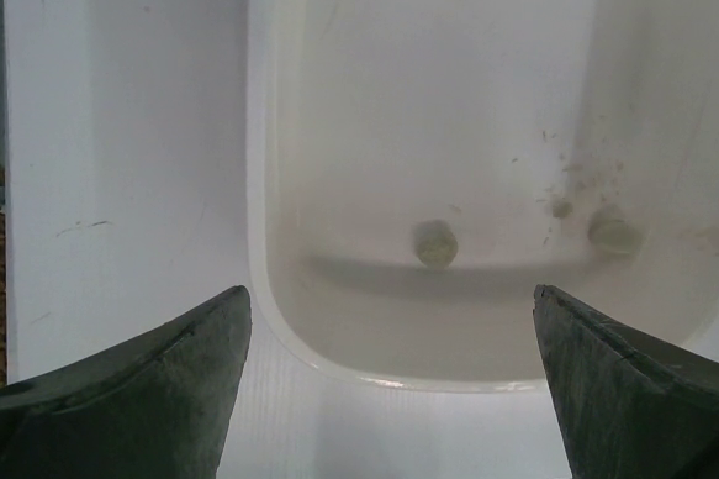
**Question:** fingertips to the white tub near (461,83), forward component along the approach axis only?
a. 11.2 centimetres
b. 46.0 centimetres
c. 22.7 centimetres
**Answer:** c. 22.7 centimetres

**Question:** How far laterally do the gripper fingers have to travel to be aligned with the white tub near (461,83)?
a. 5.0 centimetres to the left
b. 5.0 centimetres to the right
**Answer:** b. 5.0 centimetres to the right

